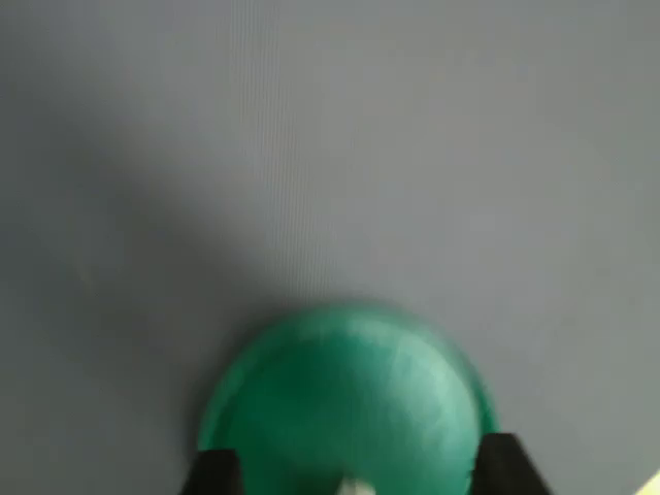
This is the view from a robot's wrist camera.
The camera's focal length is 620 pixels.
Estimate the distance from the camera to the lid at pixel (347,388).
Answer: 19.4 cm
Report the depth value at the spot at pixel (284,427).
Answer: 19.4 cm
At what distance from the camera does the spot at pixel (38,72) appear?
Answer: 17.4 cm
